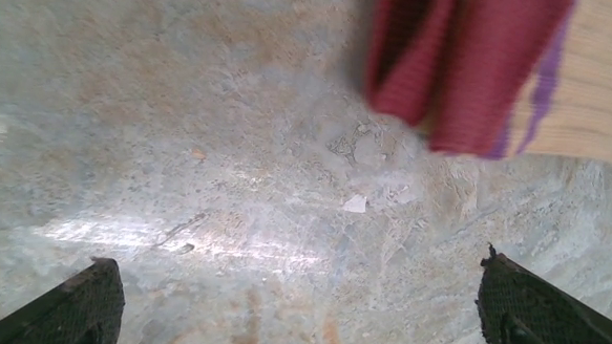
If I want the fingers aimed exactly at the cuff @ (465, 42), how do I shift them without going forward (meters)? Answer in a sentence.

Pointing the fingers straight at the cuff @ (465, 42) calls for a shift of 0.058 m to the right and 0.036 m up.

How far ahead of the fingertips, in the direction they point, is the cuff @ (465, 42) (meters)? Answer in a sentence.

Along where the gripper points, the separation between its tips and the cuff @ (465, 42) is 0.075 m.

